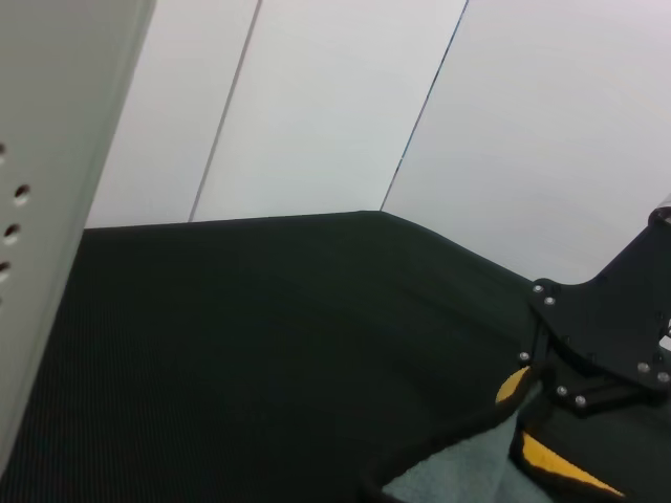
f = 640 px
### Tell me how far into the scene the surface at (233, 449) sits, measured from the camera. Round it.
It's about 30 cm away.

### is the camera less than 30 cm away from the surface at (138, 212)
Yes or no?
No

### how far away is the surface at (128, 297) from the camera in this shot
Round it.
Somewhere near 41 cm.

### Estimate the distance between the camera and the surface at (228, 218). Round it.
61 cm, roughly.

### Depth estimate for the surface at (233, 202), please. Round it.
The depth is 60 cm.

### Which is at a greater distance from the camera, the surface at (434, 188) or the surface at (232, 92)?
The surface at (434, 188) lies farther out.

